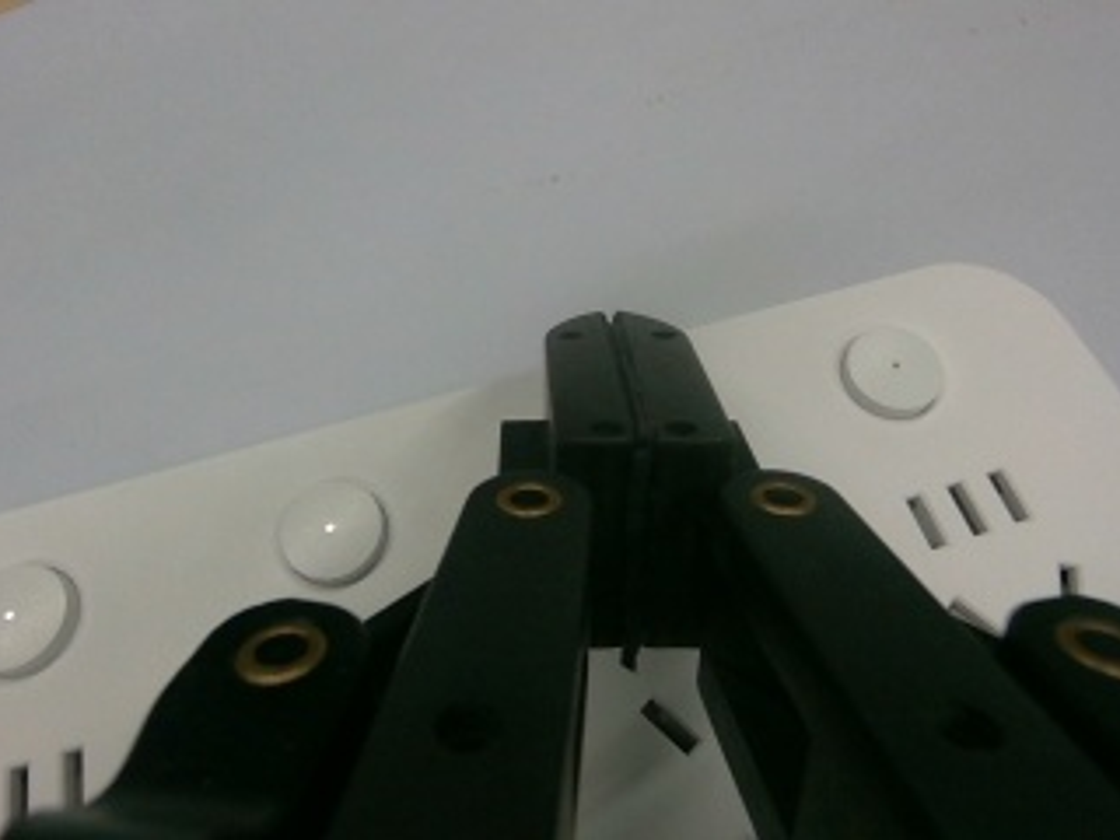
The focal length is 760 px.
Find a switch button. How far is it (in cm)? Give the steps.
Location: (334, 530)
Endpoints: (278, 533), (386, 533)
Size in pixels = 386 - 278 = 108 px
Physical size ≈ 1.5 cm
Distance from the camera = focal length * physical size / size in pixels = 760 * 1.5 / 108 = 10.6 cm
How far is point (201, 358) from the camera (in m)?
0.154
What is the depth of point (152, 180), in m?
0.176
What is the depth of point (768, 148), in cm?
17.8
